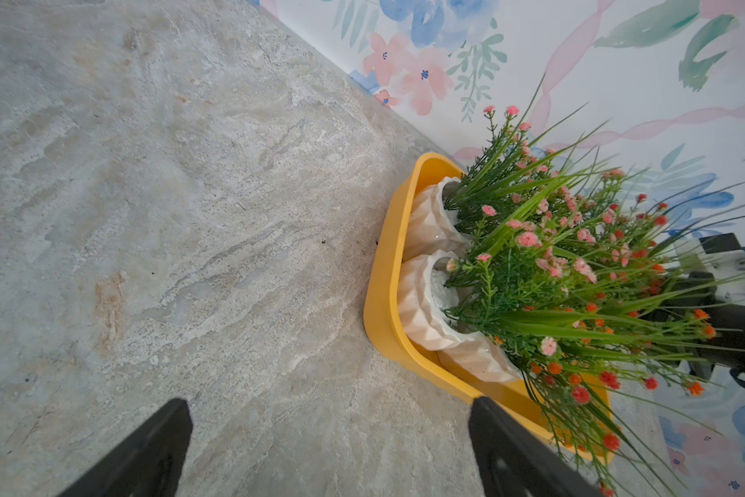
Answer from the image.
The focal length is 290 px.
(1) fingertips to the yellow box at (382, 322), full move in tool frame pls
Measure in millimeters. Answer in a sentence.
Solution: You'd move 45 mm to the right, 88 mm down and 139 mm forward.
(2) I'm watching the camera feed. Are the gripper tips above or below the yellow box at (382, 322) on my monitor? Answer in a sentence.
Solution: In the picture, the gripper tips are below the yellow box at (382, 322).
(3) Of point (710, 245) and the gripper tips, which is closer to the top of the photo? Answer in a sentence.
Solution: Point (710, 245) is closer to the top edge than the gripper tips.
